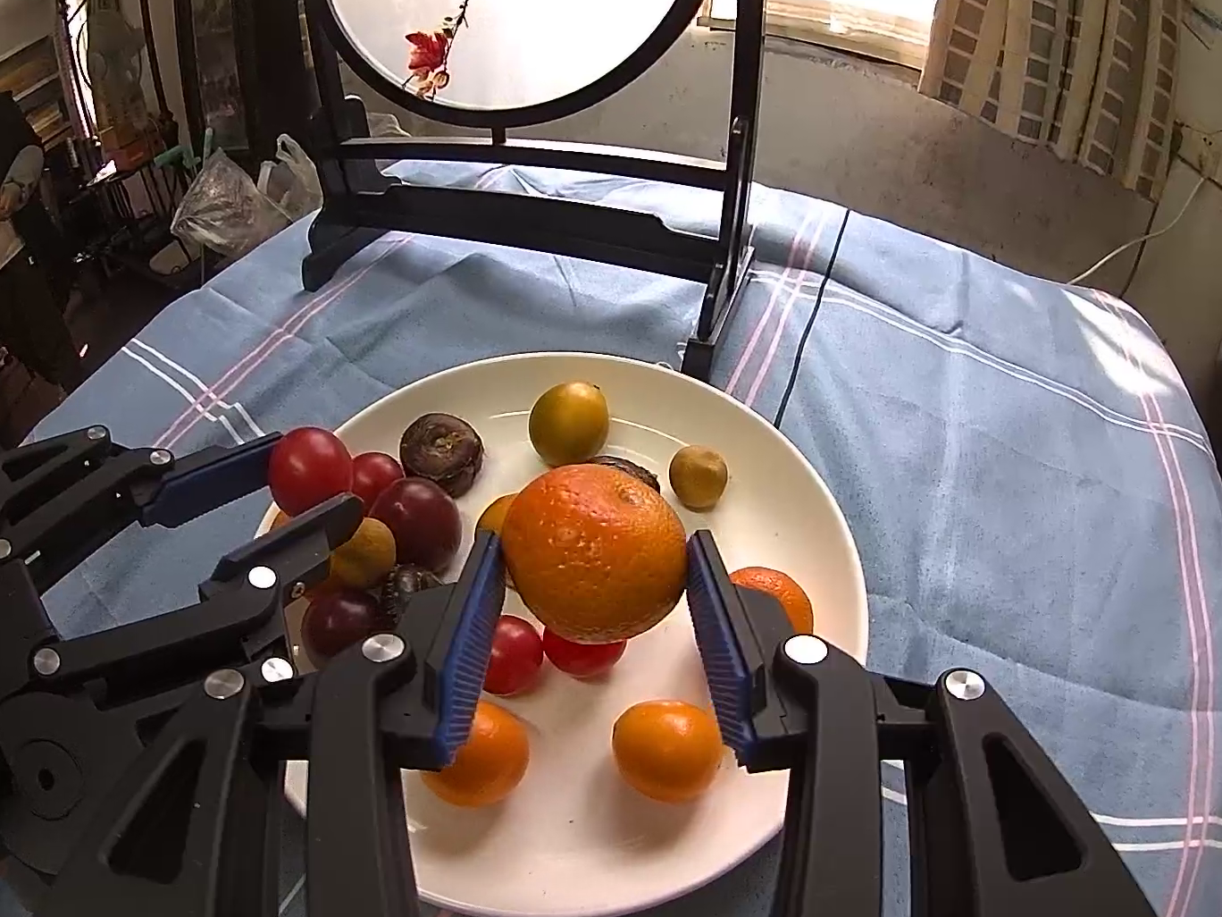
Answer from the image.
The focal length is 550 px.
**Question:** From this view, does the orange fruit located at <595, 557> appear wider than 9 centimetres? Yes or no?
**Answer:** No

**Question:** Tell me the move, in the camera's own directions (left/right, up/down, forward/back), that brings the white plate located at <571, 847> to where the tangerine located at <665, 743> is. Give it in centimeters.
**Answer:** Right by 3.0 centimetres, up by 4.5 centimetres, forward by 0.5 centimetres

**Question:** where is the tangerine located at <665, 743> relative to the orange fruit located at <595, 557> in camera left/right, up/down, forward/back terms? Give it in centimeters.
**Answer:** Right by 2.2 centimetres, down by 7.5 centimetres, forward by 3.9 centimetres

